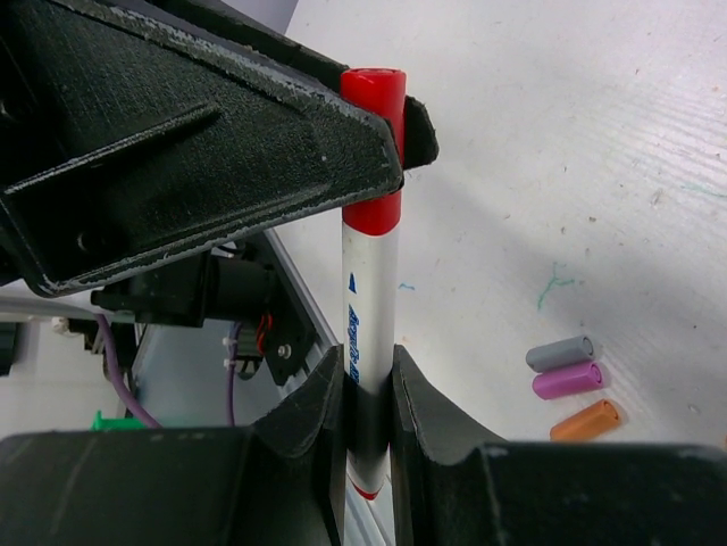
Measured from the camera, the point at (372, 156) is 7.7 cm away.
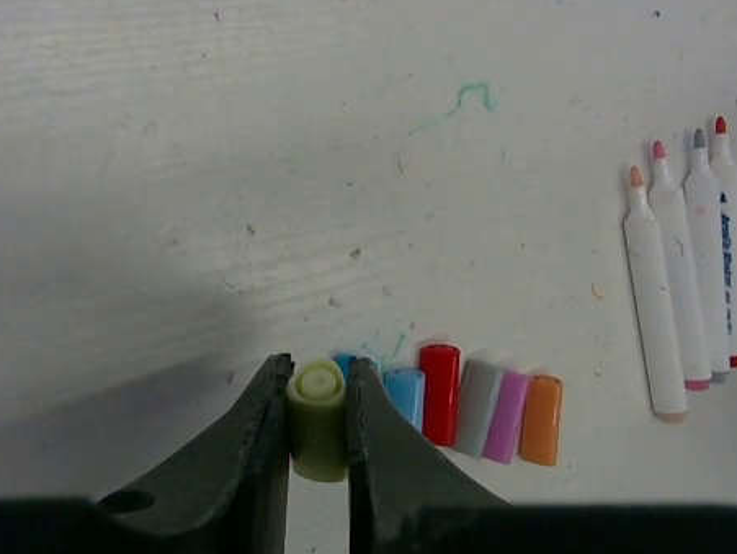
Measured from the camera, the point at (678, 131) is 25.8 cm away.
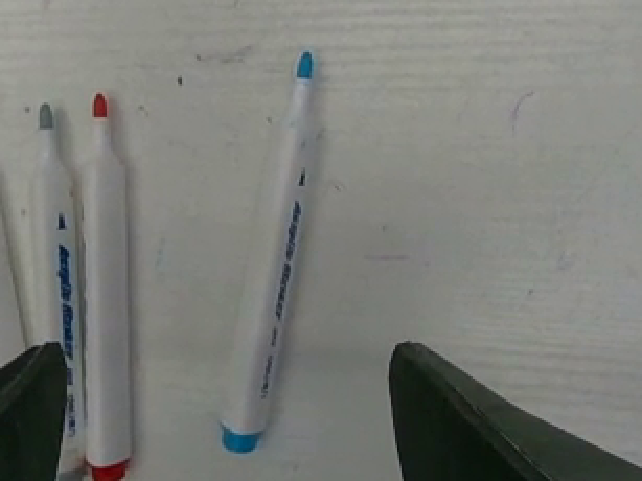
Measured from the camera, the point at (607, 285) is 23.3 cm away.
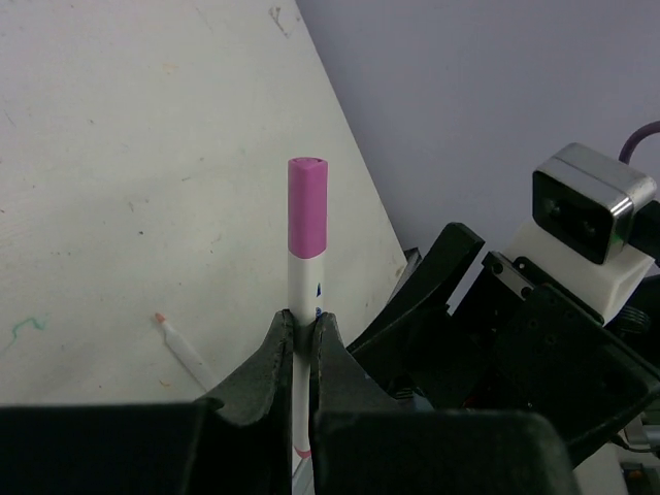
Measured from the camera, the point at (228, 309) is 34.8 cm away.
